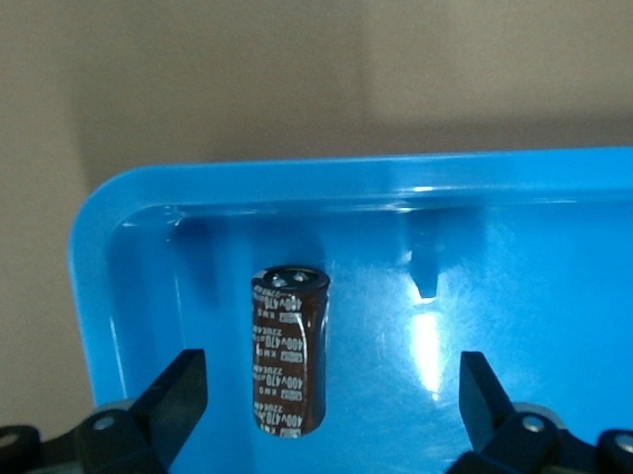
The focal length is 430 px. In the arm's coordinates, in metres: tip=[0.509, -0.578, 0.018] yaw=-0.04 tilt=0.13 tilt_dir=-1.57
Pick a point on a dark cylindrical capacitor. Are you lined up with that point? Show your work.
Dark cylindrical capacitor: at (288, 348)
Going straight down, the gripper lands at: (336, 341)
Gap right in the picture ≈ -0.016 m
Gap up in the picture ≈ 0.014 m
Picture right, in the arm's axes = (cos(yaw), sin(yaw)) = (cos(-0.04), sin(-0.04)) = (0.999, -0.040)
Picture up, in the arm's axes = (-sin(yaw), cos(yaw)) = (0.040, 0.999)
Move = gap right × picture right + gap up × picture up = -0.016 × (0.999, -0.040) + 0.014 × (0.040, 0.999) = (-0.015, 0.015) m
Goal = tip + move = (0.509, -0.578) + (-0.015, 0.015) = (0.494, -0.563) m
Distance to move = √((-0.015)² + 0.015²) = 0.021 m
Lined up (within 0.02 m)? 0.021 ≥ 0.02, so no
